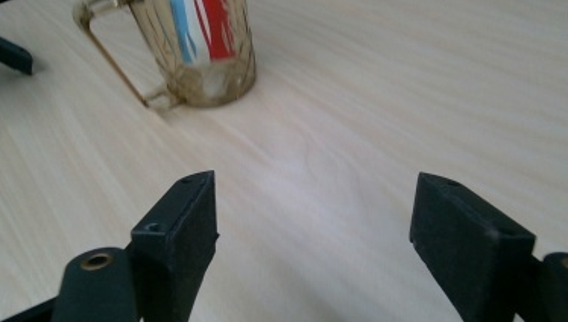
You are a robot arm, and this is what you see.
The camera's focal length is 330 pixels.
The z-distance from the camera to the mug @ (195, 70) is 22.4 centimeters.
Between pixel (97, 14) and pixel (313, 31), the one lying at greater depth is pixel (313, 31).
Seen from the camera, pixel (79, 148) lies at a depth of 23.6 centimeters.
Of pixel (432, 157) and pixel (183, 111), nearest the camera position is pixel (432, 157).
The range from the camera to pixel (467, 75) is 24.4 centimeters.
